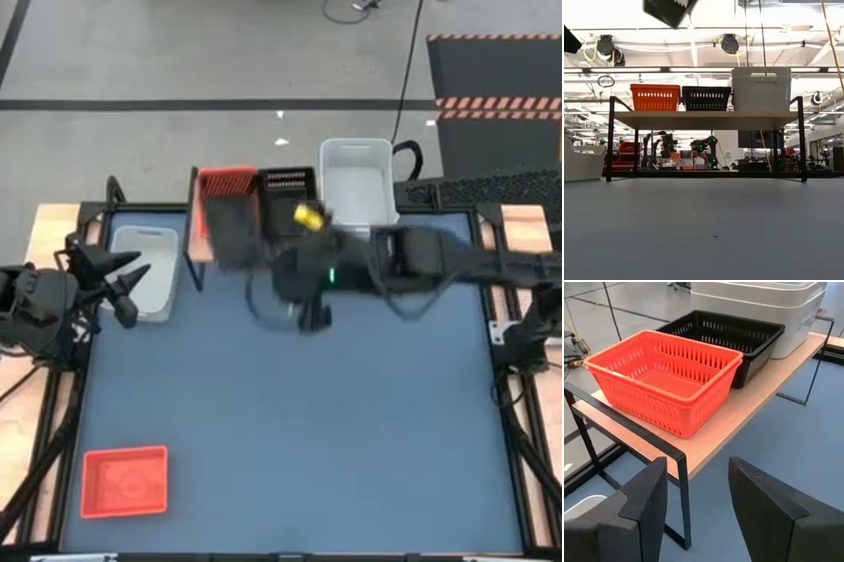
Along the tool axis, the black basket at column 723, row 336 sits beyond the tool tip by 34 cm.
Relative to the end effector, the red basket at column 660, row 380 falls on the left.
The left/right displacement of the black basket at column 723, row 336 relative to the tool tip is 7 cm to the right.
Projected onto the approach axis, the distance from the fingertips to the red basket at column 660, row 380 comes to 26 cm.
